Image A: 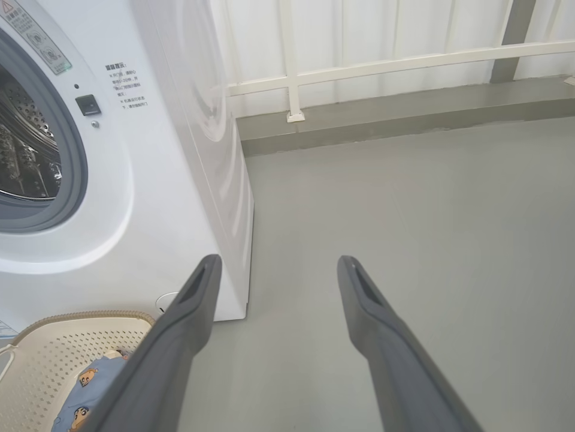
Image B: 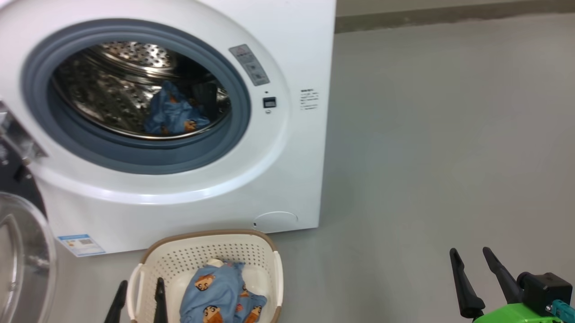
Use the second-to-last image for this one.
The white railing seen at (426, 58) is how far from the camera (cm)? 101.1 centimeters.
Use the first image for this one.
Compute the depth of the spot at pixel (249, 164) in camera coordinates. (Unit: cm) 103.0 centimeters.
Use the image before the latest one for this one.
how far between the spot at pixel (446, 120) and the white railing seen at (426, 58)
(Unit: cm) 21.9 centimeters.
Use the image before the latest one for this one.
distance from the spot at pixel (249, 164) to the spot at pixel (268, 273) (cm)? 48.6 centimeters.
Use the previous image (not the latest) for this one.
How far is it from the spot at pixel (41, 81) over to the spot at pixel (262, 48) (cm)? 84.0 centimeters.
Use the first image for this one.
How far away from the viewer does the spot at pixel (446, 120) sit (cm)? 105.0 centimeters.
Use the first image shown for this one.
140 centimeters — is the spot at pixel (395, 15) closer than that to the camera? Yes.
